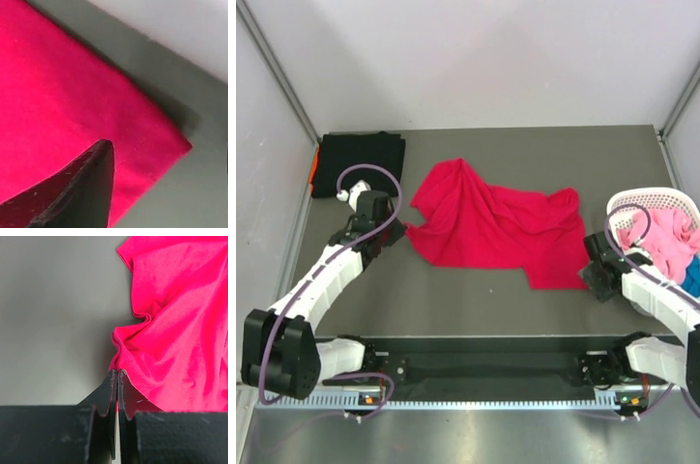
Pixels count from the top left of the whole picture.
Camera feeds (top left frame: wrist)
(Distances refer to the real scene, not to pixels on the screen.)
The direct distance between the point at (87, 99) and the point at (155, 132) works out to three centimetres.
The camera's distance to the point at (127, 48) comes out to fourteen centimetres.
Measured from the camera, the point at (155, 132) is sixteen centimetres away.
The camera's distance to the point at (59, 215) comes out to nine centimetres.
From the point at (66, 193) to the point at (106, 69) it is six centimetres.
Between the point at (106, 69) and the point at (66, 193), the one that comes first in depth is the point at (66, 193).
